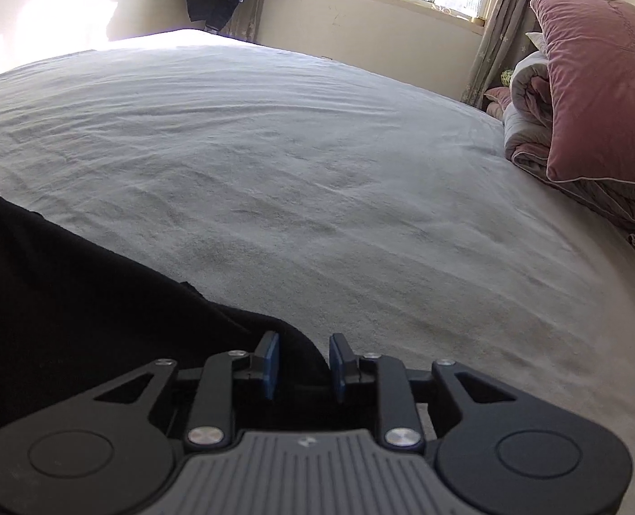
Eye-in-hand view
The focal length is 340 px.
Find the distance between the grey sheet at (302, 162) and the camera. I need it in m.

0.37 m

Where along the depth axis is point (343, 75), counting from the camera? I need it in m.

0.94 m

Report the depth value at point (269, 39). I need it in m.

2.15 m

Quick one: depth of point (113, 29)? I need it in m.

1.40 m

